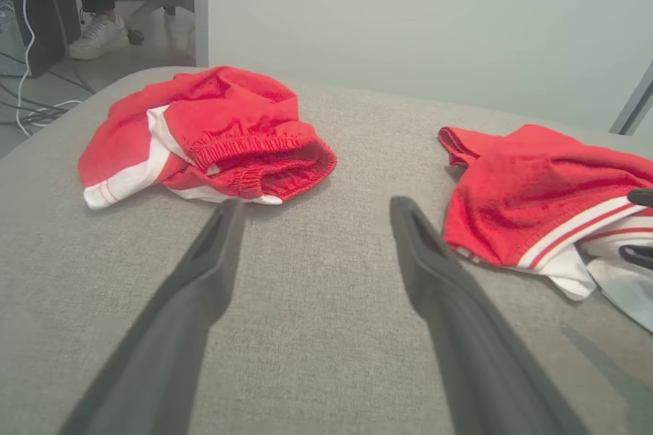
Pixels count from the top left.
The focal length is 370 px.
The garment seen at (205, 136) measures 17.7 centimetres across.
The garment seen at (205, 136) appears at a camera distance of 26.9 centimetres.
